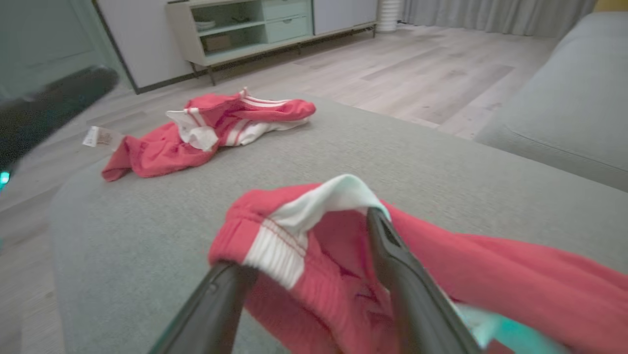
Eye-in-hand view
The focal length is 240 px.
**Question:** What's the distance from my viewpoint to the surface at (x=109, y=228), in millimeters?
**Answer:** 259 mm

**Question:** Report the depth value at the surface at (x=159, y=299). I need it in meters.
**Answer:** 0.195 m

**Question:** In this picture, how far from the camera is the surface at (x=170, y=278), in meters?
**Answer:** 0.206 m

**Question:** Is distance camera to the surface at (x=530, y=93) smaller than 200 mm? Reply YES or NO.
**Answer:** NO

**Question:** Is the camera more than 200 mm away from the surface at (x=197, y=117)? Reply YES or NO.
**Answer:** YES

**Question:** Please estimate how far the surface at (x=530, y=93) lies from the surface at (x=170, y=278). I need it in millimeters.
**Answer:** 720 mm

